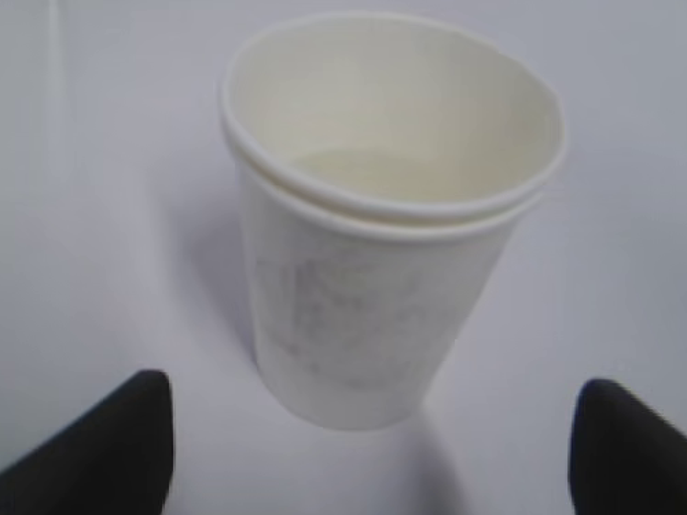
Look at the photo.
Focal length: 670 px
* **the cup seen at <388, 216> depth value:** 5 inches
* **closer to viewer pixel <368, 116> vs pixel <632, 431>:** pixel <632, 431>
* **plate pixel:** no plate visible
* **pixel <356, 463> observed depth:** 6 inches
